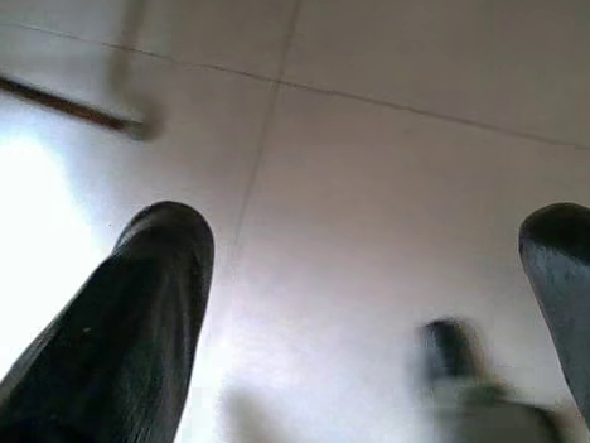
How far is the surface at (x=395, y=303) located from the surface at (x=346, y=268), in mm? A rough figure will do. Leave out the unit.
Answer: 76
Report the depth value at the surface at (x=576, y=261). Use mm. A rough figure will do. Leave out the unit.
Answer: 77
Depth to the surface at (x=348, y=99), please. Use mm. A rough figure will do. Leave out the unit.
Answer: 674
